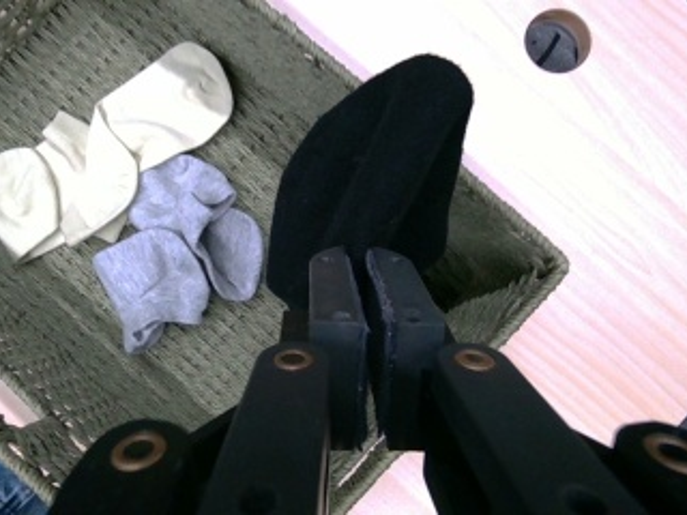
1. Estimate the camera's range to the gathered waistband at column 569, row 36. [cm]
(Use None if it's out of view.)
None
2. Distance from the basket at column 524, row 262 to the surface at column 44, row 59 in cm? (Use None if it's out of view.)
36.8 cm.
